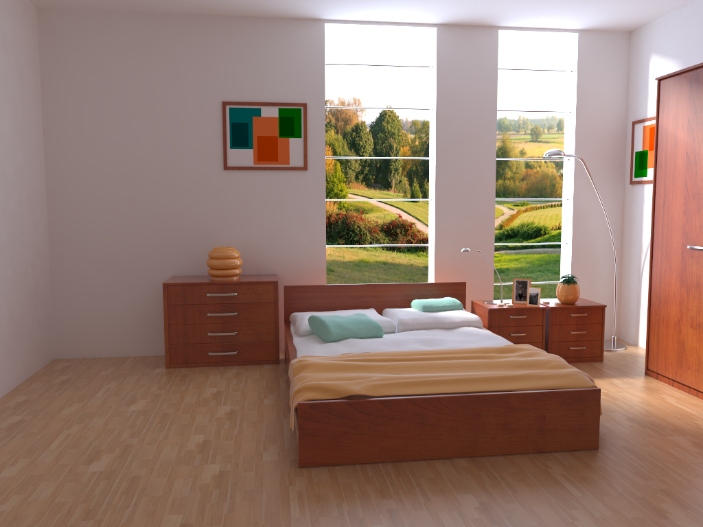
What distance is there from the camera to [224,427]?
10.5 ft

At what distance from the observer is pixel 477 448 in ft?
9.21

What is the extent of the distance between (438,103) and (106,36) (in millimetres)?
2562

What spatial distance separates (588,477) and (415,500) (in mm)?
781

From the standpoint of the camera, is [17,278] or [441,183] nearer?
[17,278]

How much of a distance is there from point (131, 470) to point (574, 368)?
7.19 feet

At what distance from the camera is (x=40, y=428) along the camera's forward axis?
3.19 metres

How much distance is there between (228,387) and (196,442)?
36.0 inches

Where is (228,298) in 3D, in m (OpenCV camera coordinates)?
(-0.88, 0.25, 4.39)

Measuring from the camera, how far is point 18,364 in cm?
399

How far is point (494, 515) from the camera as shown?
228 cm

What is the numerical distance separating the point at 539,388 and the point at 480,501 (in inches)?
27.7

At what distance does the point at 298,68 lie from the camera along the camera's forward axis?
15.4 feet

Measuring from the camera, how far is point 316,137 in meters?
4.77

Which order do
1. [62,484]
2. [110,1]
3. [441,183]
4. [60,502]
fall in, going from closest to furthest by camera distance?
[60,502], [62,484], [110,1], [441,183]

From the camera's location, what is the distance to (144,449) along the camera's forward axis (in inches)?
115

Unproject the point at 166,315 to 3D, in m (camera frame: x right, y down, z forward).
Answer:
(-1.32, 0.37, 4.33)

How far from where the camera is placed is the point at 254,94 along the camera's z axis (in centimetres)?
468

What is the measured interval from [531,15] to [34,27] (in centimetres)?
364

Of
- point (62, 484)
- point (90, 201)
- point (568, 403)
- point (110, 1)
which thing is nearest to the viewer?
point (62, 484)

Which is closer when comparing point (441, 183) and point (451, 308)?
point (451, 308)

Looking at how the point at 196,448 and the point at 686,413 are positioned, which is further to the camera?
the point at 686,413

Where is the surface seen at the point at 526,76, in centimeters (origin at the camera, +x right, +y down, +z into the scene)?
(197, -210, 683)
